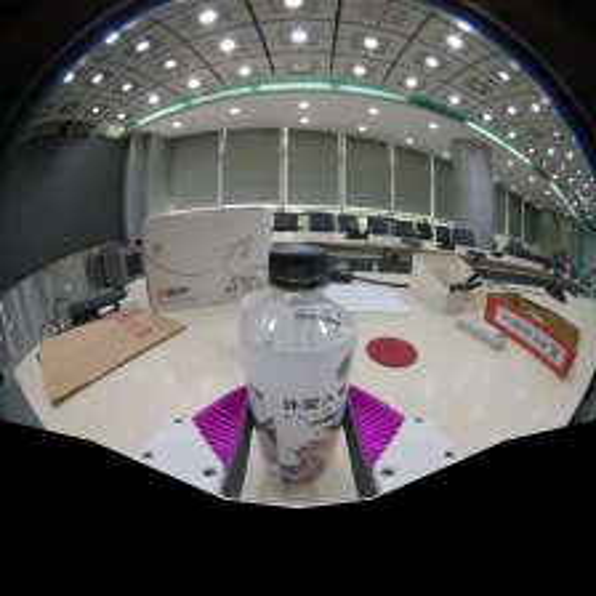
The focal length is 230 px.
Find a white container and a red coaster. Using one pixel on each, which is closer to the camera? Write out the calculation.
White container: at (296, 344), depth ≈ 10.4 cm
Red coaster: at (395, 352), depth ≈ 35.4 cm
Comparison: 10.4 < 35.4
Closer to the camera: white container
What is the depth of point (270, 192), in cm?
474.5
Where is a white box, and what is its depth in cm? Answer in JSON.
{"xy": [195, 256], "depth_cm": 48.3}
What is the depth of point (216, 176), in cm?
441.9
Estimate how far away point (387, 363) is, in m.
0.33
